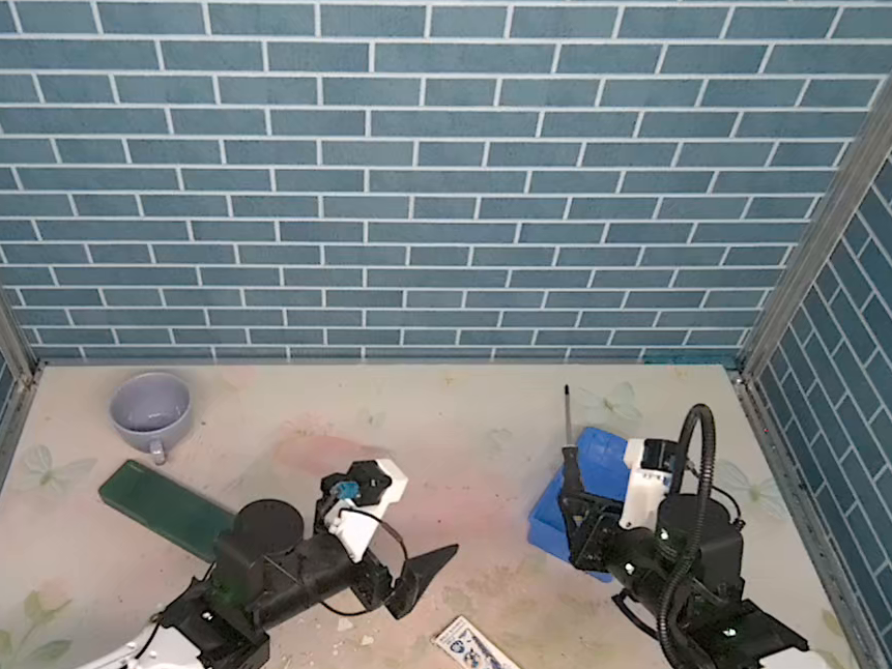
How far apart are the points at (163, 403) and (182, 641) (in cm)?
57.9
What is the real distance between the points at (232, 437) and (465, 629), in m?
0.449
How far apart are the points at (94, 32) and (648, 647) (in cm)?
97.1
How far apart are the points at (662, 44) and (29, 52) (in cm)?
73.4
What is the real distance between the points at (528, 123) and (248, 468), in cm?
59.5
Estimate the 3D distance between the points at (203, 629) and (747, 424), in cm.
93.5
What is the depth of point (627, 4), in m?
0.847
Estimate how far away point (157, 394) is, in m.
1.125
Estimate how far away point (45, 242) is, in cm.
108.9
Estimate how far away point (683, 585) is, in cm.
62.5
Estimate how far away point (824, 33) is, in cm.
87.5
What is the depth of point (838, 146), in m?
0.986
